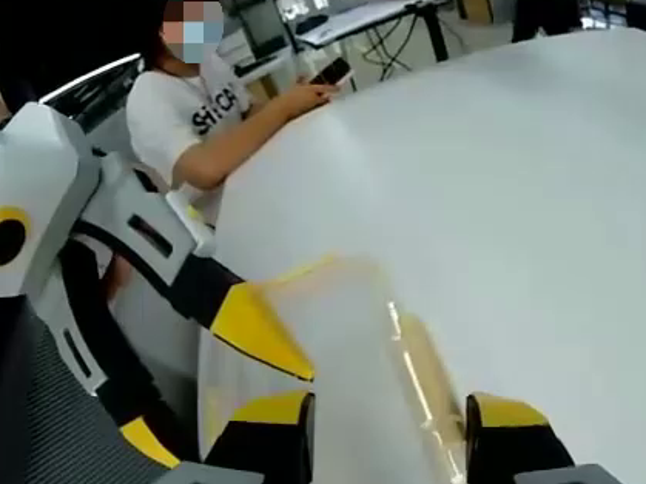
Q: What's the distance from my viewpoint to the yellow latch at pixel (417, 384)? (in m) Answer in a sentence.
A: The image puts the yellow latch at pixel (417, 384) at a depth of 0.185 m.
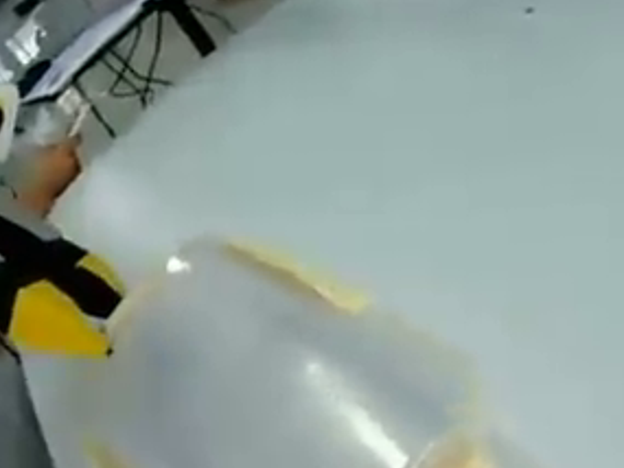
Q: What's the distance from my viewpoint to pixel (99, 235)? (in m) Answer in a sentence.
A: The image puts pixel (99, 235) at a depth of 0.471 m.
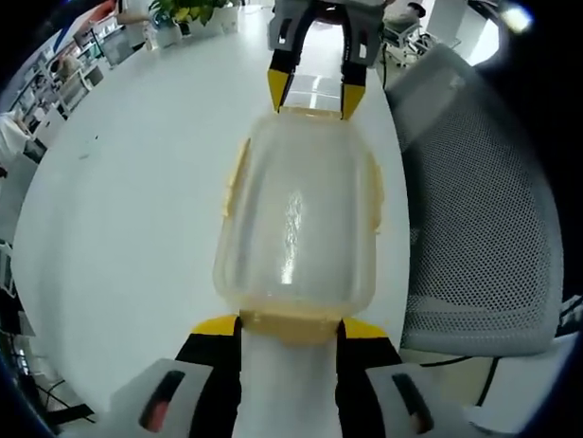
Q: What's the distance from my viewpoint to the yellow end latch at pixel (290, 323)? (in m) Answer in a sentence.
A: The image puts the yellow end latch at pixel (290, 323) at a depth of 0.112 m.
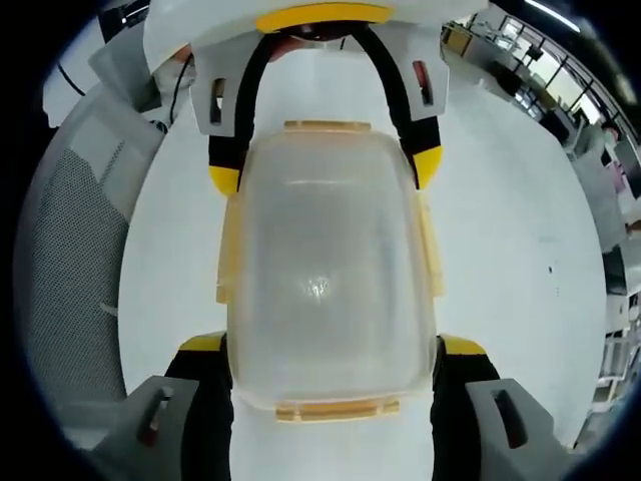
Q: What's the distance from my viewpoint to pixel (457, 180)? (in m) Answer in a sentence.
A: The image puts pixel (457, 180) at a depth of 0.219 m.
